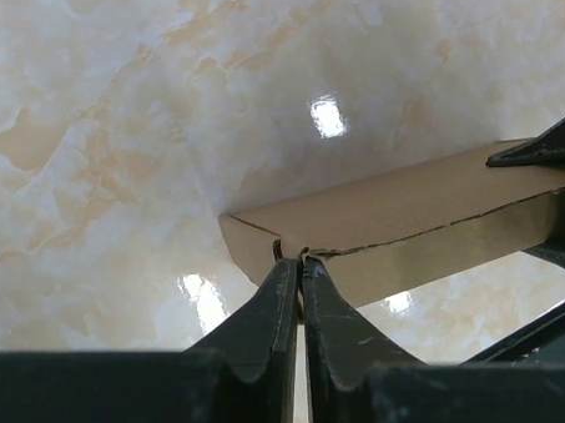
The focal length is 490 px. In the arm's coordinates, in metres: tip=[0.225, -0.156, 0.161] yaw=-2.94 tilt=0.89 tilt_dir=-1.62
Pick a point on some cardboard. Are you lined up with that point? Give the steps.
Cardboard: pixel (403, 228)
Where the gripper would land if lowered straight down: (251, 247)
Error right in the picture ≈ 0.036 m
Error up in the picture ≈ 0.012 m
Picture right, in the arm's axes = (cos(yaw), sin(yaw)) = (cos(-2.94), sin(-2.94)) = (-0.980, -0.200)
Picture up, in the arm's axes = (-sin(yaw), cos(yaw)) = (0.200, -0.980)
Move = error right × picture right + error up × picture up = 0.036 × (-0.980, -0.200) + 0.012 × (0.200, -0.980) = (-0.033, -0.019) m
Goal = tip + move = (0.225, -0.156) + (-0.033, -0.019) = (0.192, -0.175) m
Length of the move = √((-0.033)² + (-0.019)²) = 0.038 m
Lined up (within 0.02 m)? 0.038 ≥ 0.02, so no
